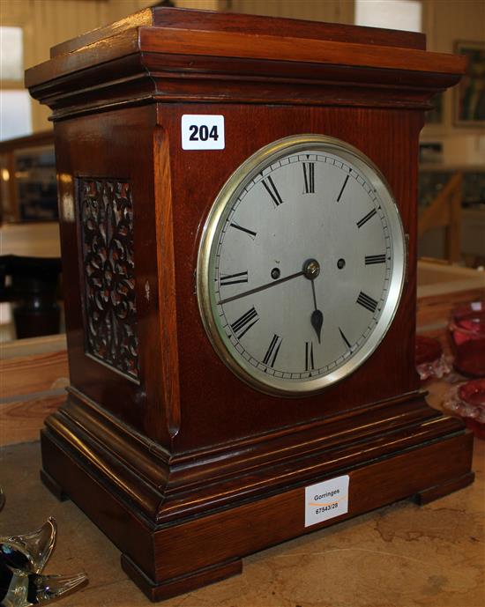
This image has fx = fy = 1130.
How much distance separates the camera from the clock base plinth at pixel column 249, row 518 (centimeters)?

91.0 cm.

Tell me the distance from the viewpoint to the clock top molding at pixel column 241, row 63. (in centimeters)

86.0 cm.

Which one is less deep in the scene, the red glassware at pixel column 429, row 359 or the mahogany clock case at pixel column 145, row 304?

The mahogany clock case.

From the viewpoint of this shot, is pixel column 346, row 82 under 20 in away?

No.

